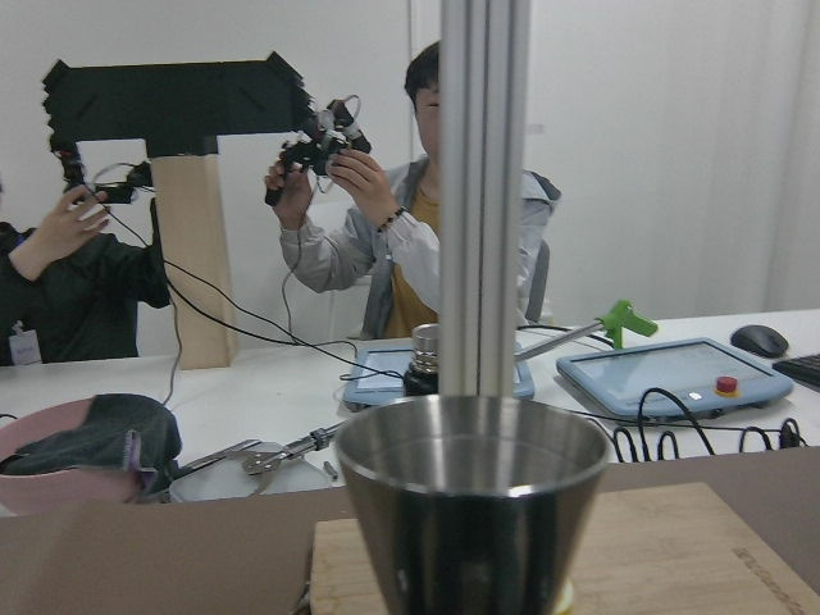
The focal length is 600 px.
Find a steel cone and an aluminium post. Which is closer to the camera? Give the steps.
Steel cone: at (469, 508), depth: about 17.0 cm
Aluminium post: at (479, 191), depth: about 45.8 cm
Compare the depths: 17.0 < 45.8
Closer to the camera: steel cone
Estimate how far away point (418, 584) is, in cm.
18.3
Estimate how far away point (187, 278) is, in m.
1.075
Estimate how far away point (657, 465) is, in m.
0.568
